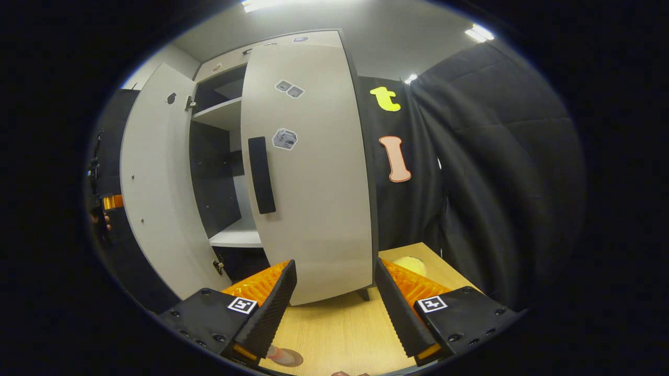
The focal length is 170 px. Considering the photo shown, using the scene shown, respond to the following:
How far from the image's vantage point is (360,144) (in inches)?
13.35

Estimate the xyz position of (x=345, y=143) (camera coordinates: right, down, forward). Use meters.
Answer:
(0.022, -0.113, 0.328)

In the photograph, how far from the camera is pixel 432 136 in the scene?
0.838m

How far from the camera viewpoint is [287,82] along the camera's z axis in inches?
10.60

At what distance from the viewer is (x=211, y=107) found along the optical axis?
0.308 meters

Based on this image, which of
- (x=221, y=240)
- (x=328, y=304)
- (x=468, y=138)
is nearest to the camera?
(x=221, y=240)

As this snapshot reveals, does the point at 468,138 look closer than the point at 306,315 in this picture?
No

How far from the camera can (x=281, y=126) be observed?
0.281m

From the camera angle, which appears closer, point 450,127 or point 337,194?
point 337,194

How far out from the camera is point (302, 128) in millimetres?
296

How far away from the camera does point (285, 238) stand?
12.30 inches

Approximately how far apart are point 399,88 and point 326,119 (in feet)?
3.432

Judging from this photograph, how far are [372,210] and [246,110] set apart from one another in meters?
0.361

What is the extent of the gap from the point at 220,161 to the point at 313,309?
68.3 centimetres

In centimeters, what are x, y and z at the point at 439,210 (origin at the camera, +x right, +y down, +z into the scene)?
(63.5, 12.5, 86.7)

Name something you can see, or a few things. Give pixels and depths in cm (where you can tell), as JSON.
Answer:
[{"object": "wooden table", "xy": [339, 329]}, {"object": "cabinet", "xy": [230, 172], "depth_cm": 54.8}]

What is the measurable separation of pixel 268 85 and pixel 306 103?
3.85 inches

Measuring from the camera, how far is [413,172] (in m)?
0.877
